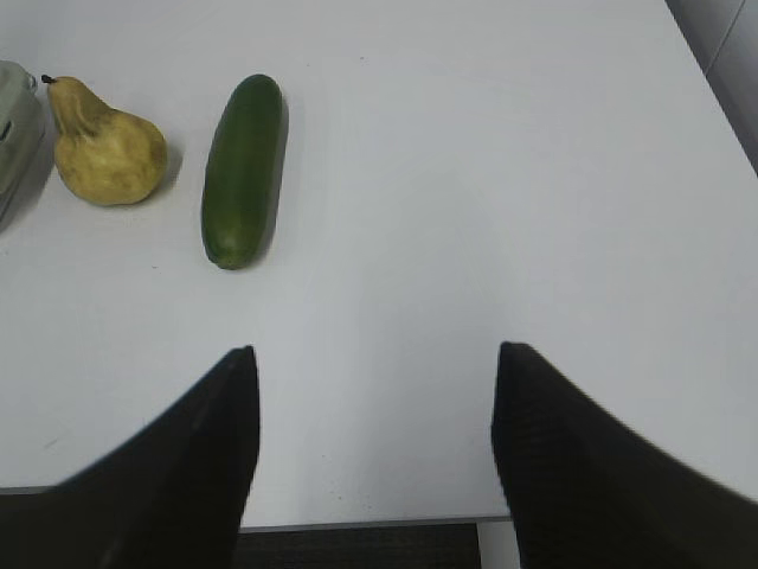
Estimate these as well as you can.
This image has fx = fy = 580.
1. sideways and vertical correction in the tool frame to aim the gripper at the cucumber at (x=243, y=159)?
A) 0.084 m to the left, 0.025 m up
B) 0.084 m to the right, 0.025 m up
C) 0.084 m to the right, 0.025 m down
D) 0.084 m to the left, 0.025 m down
D)
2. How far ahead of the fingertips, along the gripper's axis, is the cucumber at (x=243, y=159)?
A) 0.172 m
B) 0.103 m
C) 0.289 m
C)
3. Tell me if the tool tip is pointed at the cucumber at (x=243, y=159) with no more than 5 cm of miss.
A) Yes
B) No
B)
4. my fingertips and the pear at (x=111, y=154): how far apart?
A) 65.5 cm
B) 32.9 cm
B)
